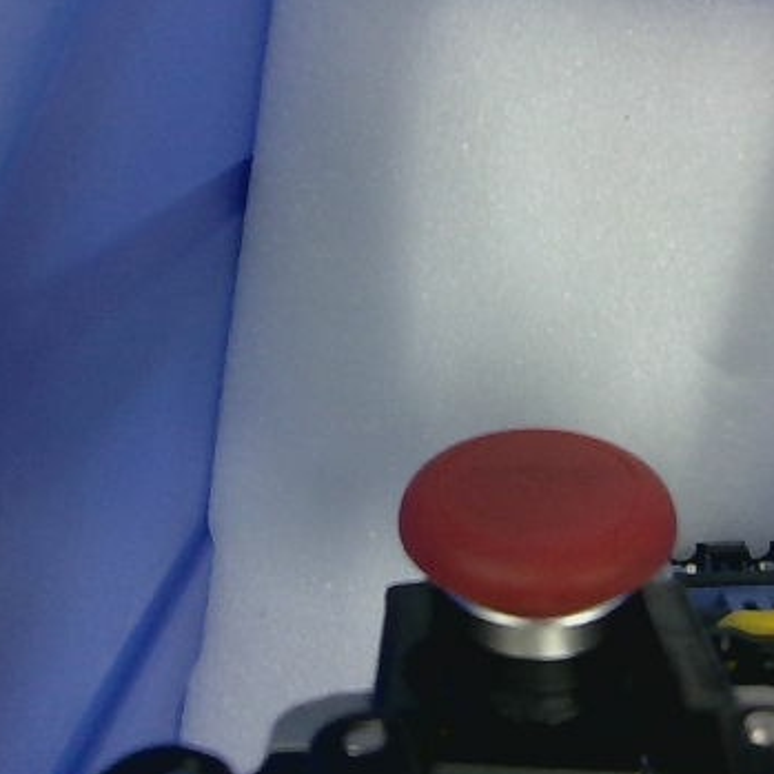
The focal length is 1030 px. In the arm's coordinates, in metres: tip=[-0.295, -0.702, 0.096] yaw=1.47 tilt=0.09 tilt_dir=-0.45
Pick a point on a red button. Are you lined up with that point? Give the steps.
Red button: pixel (535, 524)
Where the gripper would land: (535, 646)
Error right in the image ≈ 0.000 m
Error up in the image ≈ 0.022 m
Image right, in the arm's axes = (cos(yaw), sin(yaw)) = (cos(1.47), sin(1.47)) = (0.101, 0.995)
Image up, in the arm's axes = (-sin(yaw), cos(yaw)) = (-0.995, 0.101)
Move = error right × image right + error up × image up = 0.000 × (0.101, 0.995) + 0.022 × (-0.995, 0.101) = (-0.022, 0.002) m
Goal = tip + move = (-0.295, -0.702) + (-0.022, 0.002) = (-0.317, -0.700) m
Distance to move = √((-0.022)² + 0.002²) = 0.022 m
Lined up (within 0.02 m)? 0.022 ≥ 0.02, so no
